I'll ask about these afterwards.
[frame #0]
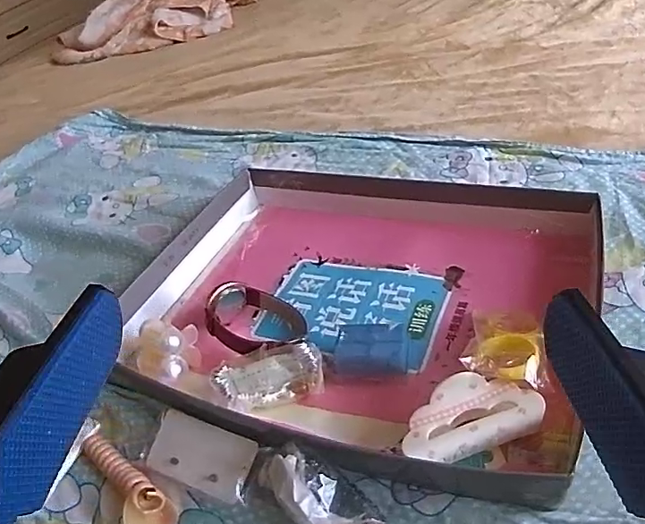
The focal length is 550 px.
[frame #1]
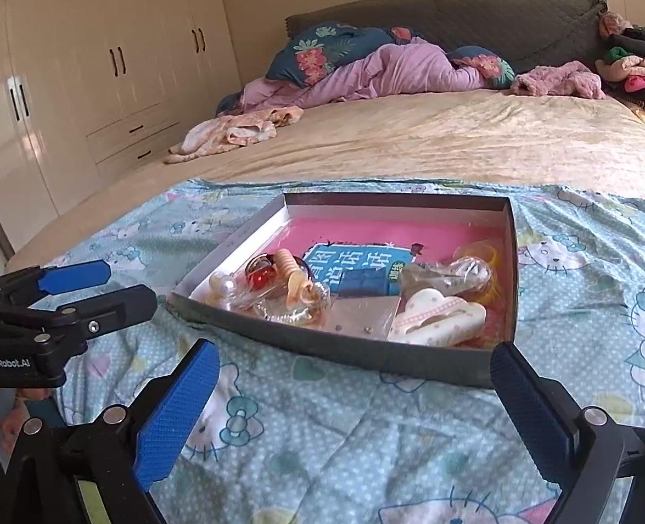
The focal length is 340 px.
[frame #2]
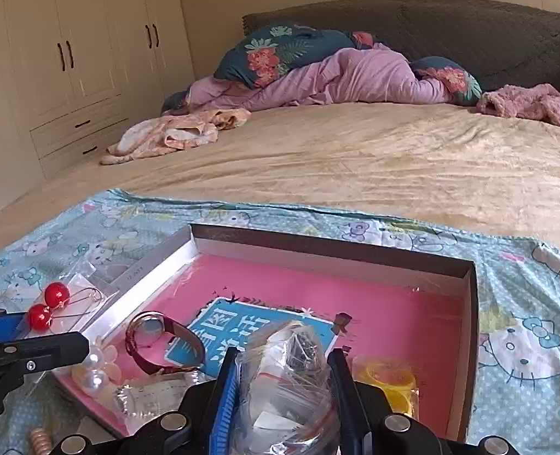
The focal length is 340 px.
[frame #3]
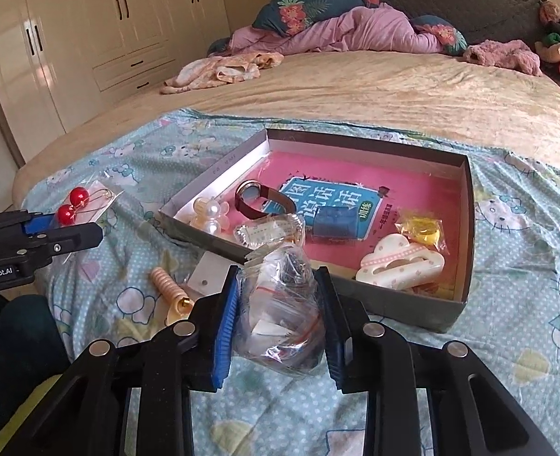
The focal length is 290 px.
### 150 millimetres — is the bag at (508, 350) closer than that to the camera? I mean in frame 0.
No

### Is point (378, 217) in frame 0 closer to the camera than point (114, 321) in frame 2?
No

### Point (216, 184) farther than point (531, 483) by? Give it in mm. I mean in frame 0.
~311 millimetres

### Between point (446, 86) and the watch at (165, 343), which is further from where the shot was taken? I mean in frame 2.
Point (446, 86)

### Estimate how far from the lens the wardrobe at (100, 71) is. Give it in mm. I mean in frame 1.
~1622 millimetres

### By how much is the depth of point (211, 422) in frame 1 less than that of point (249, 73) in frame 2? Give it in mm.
1082 millimetres

